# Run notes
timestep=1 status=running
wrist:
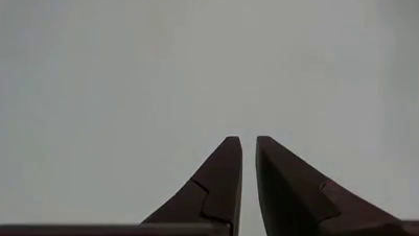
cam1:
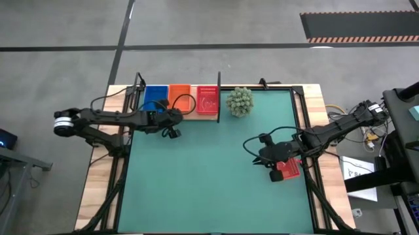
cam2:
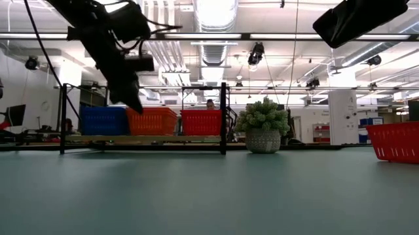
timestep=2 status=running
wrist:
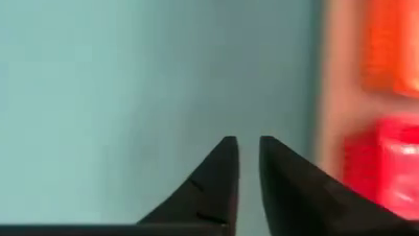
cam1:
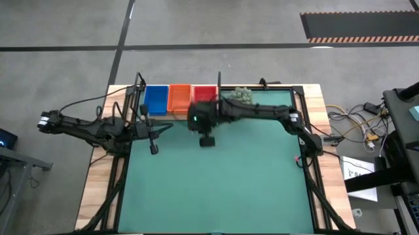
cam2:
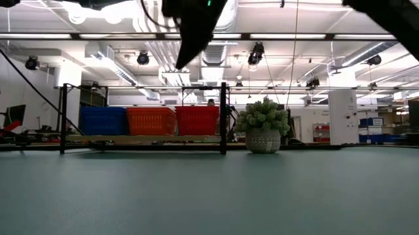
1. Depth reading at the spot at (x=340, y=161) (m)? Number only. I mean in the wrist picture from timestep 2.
0.252
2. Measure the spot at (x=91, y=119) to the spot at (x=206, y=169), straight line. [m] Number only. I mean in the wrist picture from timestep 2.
0.202
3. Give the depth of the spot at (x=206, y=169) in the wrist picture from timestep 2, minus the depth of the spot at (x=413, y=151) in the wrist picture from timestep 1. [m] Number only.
-0.187
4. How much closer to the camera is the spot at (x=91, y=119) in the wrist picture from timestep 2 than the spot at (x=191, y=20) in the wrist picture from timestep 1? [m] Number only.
0.053
